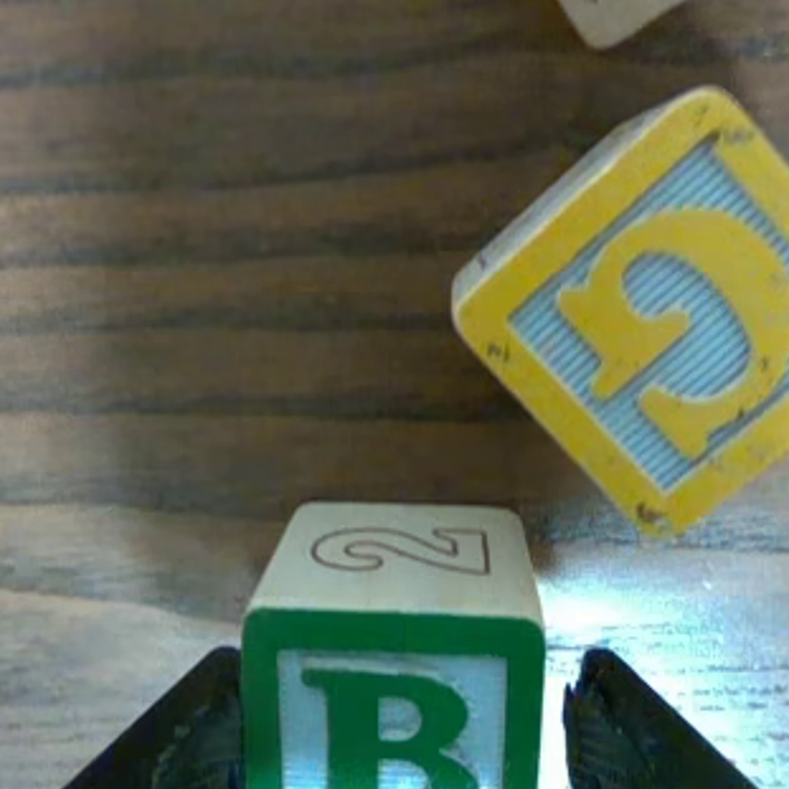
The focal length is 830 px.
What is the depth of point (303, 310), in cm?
10.5
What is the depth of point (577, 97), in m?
0.097
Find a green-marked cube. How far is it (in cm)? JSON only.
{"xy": [394, 630], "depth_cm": 8.0}
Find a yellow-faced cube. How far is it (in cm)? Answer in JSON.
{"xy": [683, 318], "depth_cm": 7.2}
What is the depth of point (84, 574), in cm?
11.5
